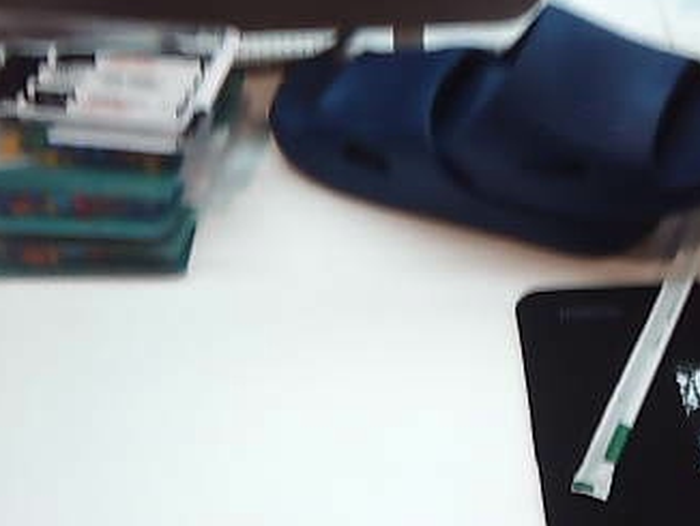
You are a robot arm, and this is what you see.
In this image, the depth of pixel (683, 194) is roughly 0.536 metres.
The range offset of pixel (127, 82) beyond pixel (576, 153) is 0.089 metres.
The distance separating pixel (209, 209) and pixel (698, 280) is roughly 0.313 metres.
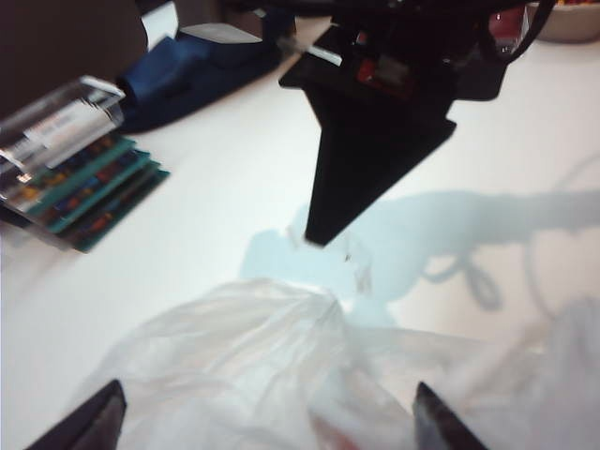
In this image, the depth of pixel (104, 232) is roughly 0.434 metres.
The range offset of pixel (181, 173) beyond pixel (571, 219) is 0.144 metres.
The distance separating pixel (262, 173) and pixel (104, 232) is roughly 0.172 metres.
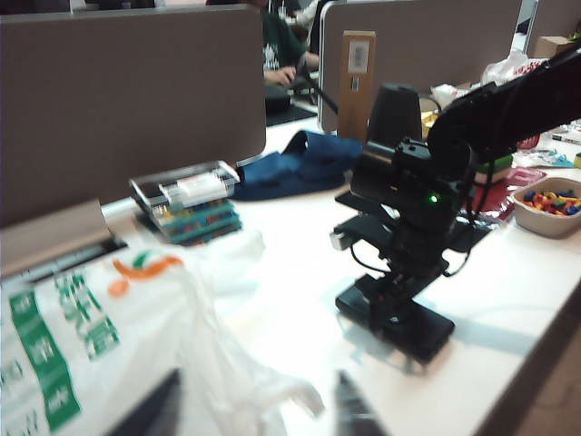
In this image, the depth of pixel (162, 350) is roughly 0.306 metres.
The range offset of pixel (557, 362) beyond pixel (305, 195) is 0.375 metres.
The distance separating pixel (36, 341) and pixel (92, 78) is roughly 0.509 metres.
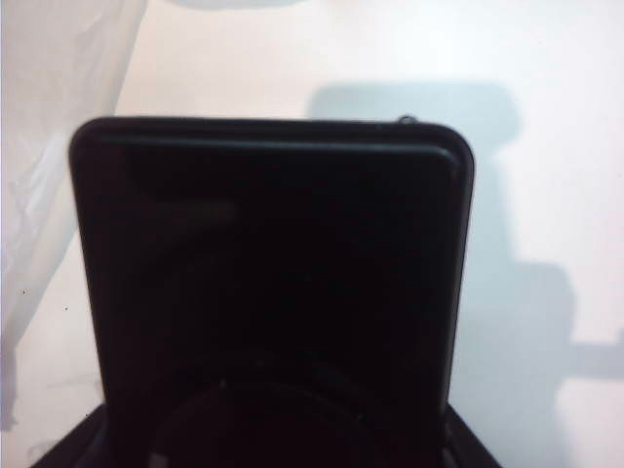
In this image, the depth of pixel (431, 291) is roughly 0.078 metres.
The range offset of pixel (531, 164) beyond pixel (435, 222) is 0.100 metres.
The distance separating pixel (431, 291) and pixel (168, 314) is roughly 0.048 metres.
